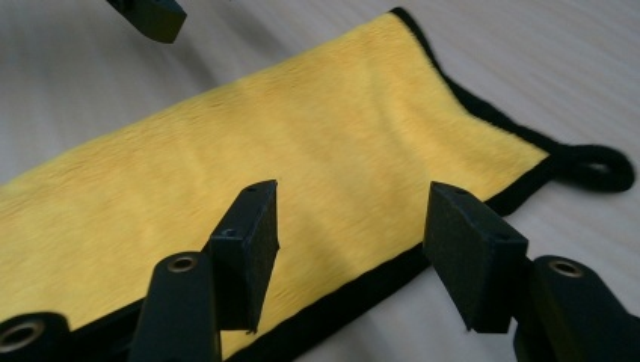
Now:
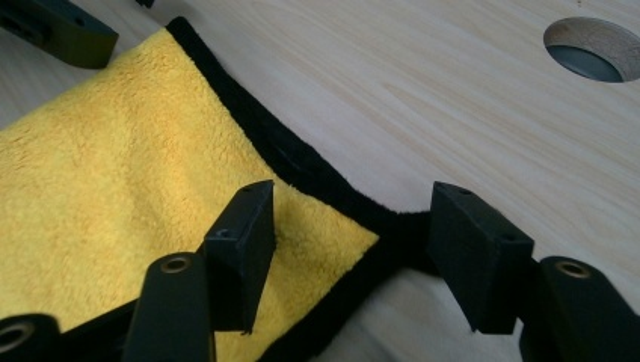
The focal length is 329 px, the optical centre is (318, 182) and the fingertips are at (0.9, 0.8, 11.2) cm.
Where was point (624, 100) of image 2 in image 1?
out of view
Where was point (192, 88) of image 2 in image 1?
[411, 53]
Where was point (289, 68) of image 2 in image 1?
[458, 54]
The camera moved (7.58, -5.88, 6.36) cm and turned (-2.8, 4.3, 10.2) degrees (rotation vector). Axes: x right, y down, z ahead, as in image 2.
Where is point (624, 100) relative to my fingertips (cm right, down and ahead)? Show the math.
In image 1: out of view, so can't triangulate
Estimated depth ≈ 15.0 cm
Right of the camera ≈ 14.1 cm
Down from the camera ≈ -3.8 cm
From the fingertips = (right, down, depth) - fingertips = (14.1, -3.8, 15.0) - (0.9, 0.8, 11.2) = (13.2, -4.6, 3.8) cm
Is that point where the fingertips would close? no
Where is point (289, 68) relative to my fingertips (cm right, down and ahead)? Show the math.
In image 1: (458, 54)
Lens distortion: small
With the camera's turn undone = (458, 54) rotated by (2.8, -4.3, -10.2) degrees = (407, 18)
Shift in x = 407 - 289 = 118 px
Pixels from centre = 407 - 318 = 89 px
Depth = (focal length * move right - pixels from centre * move ahead) / shift = (329 * 7.58 - 89 * 6.36) / 118 = (2493.82 - 566.04) / 118 = 1927.78 / 118 = 16.3 cm
Right of the camera = (x - centre x) * depth / focal length = (289 - 318) * 16.3 / 329 = -1.4 cm
Down from the camera = (y - centre y) * depth / focal length = (68 - 182) * 16.3 / 329 = -5.6 cm
From the fingertips = (right, down, depth) - fingertips = (-1.4, -5.6, 16.3) - (0.9, 0.8, 11.2) = (-2.3, -6.4, 5.1) cm
Is that point where the fingertips would close? no
